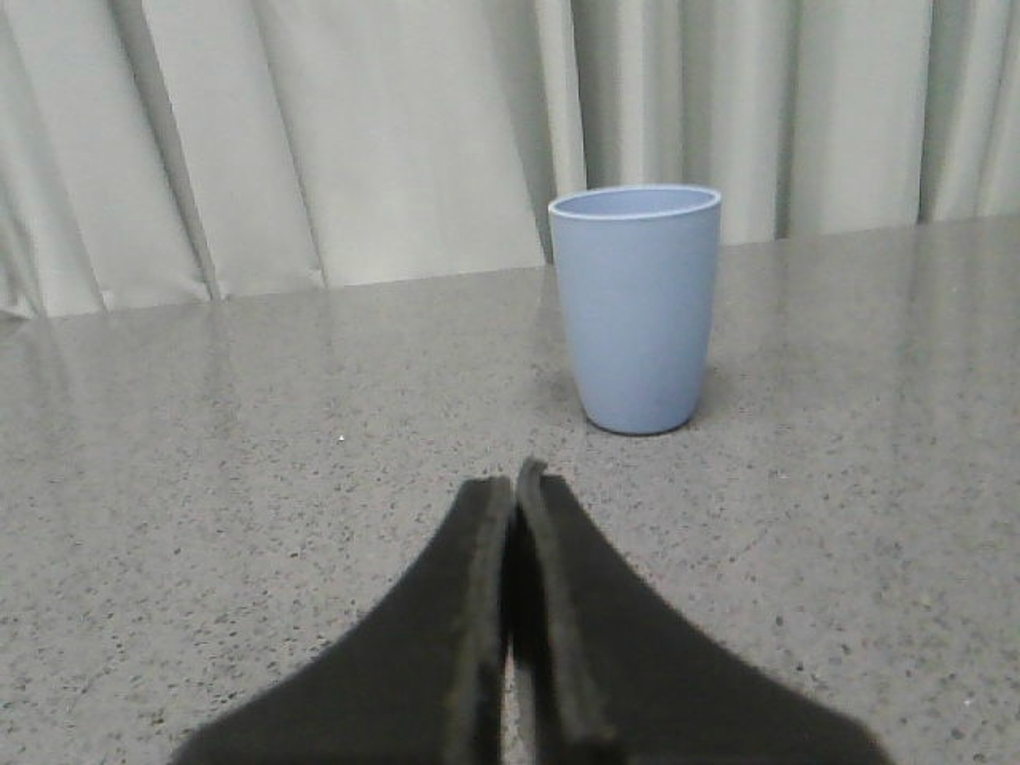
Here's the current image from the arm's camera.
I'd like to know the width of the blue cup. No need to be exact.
About 0.07 m, judging by the image.
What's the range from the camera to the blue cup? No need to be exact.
Roughly 0.32 m.
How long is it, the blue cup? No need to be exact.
About 0.12 m, I think.
